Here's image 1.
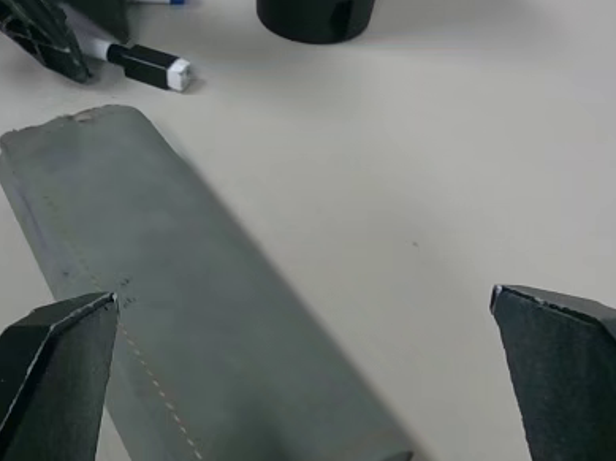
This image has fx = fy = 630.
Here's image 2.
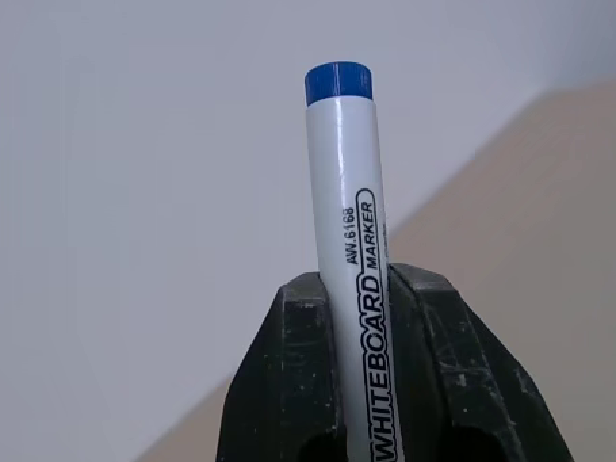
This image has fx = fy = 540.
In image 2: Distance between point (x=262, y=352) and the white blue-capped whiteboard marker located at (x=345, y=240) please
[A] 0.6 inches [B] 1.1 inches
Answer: B
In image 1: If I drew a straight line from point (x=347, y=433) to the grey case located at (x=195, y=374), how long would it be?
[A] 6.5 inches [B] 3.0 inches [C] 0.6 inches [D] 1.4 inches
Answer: D
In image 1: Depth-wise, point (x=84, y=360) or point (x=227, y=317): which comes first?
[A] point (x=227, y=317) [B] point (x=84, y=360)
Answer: B
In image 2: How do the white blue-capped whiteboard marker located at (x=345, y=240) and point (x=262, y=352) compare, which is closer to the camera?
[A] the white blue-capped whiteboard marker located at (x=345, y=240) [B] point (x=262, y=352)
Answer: B
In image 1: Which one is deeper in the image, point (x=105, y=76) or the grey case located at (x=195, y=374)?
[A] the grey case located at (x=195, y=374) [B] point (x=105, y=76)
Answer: B
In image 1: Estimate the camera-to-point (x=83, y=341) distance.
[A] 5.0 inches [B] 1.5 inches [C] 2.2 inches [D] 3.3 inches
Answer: D
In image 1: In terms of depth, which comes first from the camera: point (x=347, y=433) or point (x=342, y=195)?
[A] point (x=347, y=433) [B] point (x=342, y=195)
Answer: A
